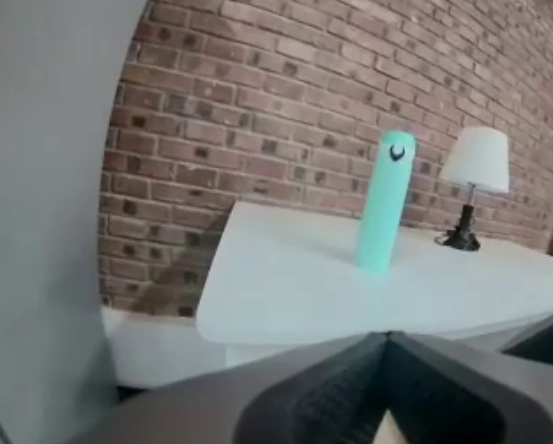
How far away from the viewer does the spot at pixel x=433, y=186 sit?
33.2 inches
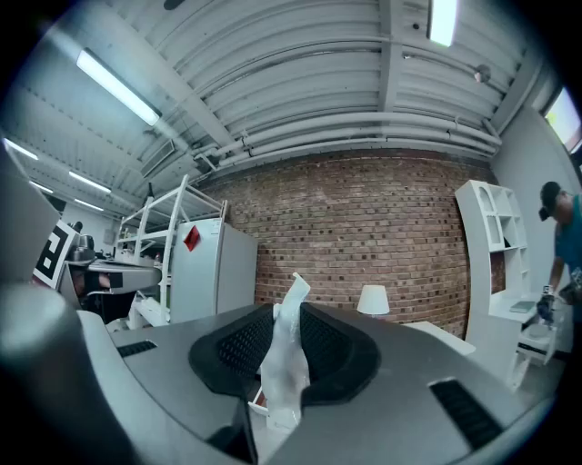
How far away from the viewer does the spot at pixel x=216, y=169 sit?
61.8 inches
